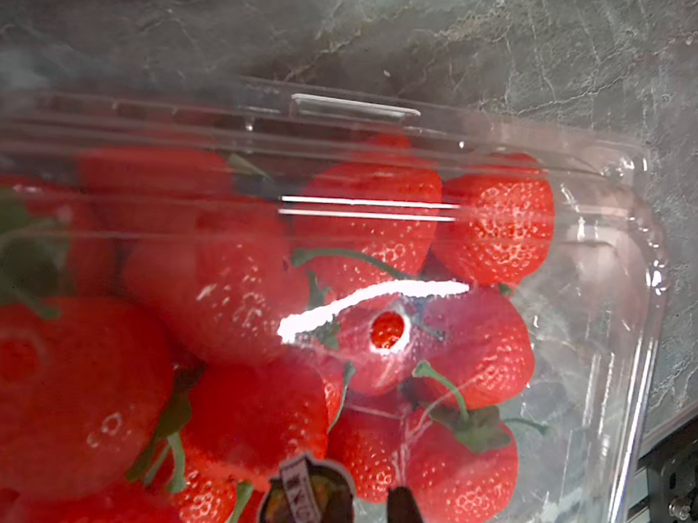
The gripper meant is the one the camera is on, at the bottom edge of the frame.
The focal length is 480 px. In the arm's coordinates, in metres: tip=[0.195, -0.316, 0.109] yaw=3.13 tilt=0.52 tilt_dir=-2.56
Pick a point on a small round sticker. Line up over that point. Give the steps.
Small round sticker: at (294, 514)
Going straight down, the gripper lands at: (322, 435)
Offset right in the picture: about -0.014 m
Offset up in the picture: about 0.000 m
Picture right, in the arm's axes = (cos(yaw), sin(yaw)) = (cos(3.13), sin(3.13)) = (-1.000, 0.012)
Picture up, in the arm's axes = (-sin(yaw), cos(yaw)) = (-0.012, -1.000)
Move = offset right * picture right + offset up * picture up = -0.014 * (-1.000, 0.012) + 0.000 * (-0.012, -1.000) = (0.014, 0.000) m
New position = tip + move = (0.195, -0.316) + (0.014, 0.000) = (0.209, -0.316) m
Length of the move = sqrt(0.014^2 + 0.000^2) = 0.014 m
Already lined up (within 0.02 m)? 0.014 < 0.02, so yes
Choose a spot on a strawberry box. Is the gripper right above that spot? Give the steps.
Strawberry box: at (212, 299)
Going straight down, the gripper lands at: (322, 435)
Offset right in the picture: about -0.024 m
Offset up in the picture: about 0.035 m
Picture right, in the arm's axes = (cos(yaw), sin(yaw)) = (cos(3.13), sin(3.13)) = (-1.000, 0.012)
Picture up, in the arm's axes = (-sin(yaw), cos(yaw)) = (-0.012, -1.000)
Move = offset right * picture right + offset up * picture up = -0.024 * (-1.000, 0.012) + 0.035 * (-0.012, -1.000) = (0.024, -0.035) m
New position = tip + move = (0.195, -0.316) + (0.024, -0.035) = (0.219, -0.351) m
Length of the move = sqrt(0.024^2 + (-0.035)^2) = 0.042 m
Lined up (within 0.02 m)? 0.042 >= 0.02, so no
